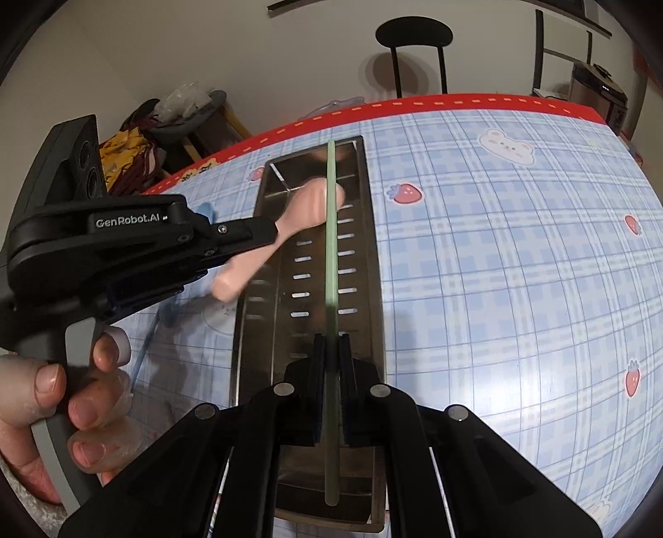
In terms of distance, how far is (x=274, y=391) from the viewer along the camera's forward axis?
79mm

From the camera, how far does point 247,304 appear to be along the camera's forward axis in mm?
167

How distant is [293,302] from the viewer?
198mm

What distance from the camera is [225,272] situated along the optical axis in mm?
137

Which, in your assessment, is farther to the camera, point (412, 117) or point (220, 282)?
point (412, 117)

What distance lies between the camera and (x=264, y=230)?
14.7 cm

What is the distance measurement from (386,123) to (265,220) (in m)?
0.211

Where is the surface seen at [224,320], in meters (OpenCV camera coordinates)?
(-0.095, 0.040, 0.214)

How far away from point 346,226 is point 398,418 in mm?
165

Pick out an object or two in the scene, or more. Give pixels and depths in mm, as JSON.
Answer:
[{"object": "counter", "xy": [517, 269], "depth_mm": 151}]

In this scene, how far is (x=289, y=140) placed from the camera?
0.301 m

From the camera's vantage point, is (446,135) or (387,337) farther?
(446,135)

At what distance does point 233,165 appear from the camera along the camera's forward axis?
0.321 meters

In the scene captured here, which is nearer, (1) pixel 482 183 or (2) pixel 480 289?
(2) pixel 480 289

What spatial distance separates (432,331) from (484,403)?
62 millimetres

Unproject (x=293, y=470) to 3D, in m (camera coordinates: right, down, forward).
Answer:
(-0.026, 0.139, 0.140)

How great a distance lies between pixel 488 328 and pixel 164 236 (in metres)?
0.189

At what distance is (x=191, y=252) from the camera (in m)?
0.110
